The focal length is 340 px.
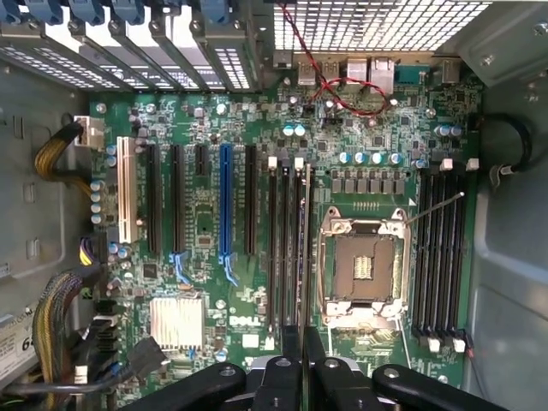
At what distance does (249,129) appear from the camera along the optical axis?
280 mm

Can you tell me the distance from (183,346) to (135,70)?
22.2 centimetres

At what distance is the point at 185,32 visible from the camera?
17.2 cm

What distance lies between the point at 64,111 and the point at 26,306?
147mm

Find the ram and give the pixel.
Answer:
(306,248)

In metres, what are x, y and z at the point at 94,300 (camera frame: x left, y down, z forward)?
(0.156, 0.079, 0.292)

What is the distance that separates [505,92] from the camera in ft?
0.791

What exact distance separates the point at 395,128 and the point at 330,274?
0.438 feet

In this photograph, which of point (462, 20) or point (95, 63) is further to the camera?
point (95, 63)

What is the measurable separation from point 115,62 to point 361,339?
0.934ft

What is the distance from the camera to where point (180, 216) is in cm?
28.1

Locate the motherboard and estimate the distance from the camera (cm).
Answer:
[205, 215], 28.7 cm

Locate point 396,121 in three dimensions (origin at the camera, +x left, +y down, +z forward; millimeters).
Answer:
(-101, -73, 276)

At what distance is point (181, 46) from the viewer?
0.607ft

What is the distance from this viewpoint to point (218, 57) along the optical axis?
0.642 ft

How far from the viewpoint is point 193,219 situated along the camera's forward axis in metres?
0.288

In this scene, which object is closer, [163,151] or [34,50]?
[34,50]

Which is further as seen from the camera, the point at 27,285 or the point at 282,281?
the point at 282,281

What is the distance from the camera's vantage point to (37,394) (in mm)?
234
